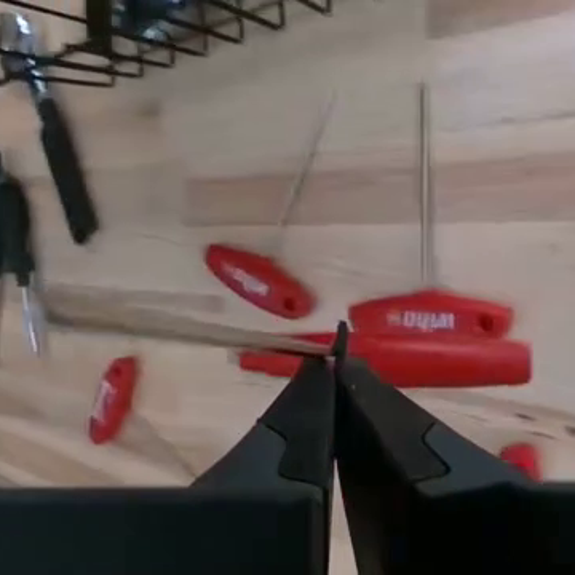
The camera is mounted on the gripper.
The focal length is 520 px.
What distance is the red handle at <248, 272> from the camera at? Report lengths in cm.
Maybe 29.8 cm.

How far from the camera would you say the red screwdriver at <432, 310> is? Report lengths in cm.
Roughly 24.5 cm.

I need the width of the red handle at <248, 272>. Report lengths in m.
That'd be about 0.027 m.

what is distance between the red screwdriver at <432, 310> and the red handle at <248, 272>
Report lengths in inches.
roughly 4.2 in

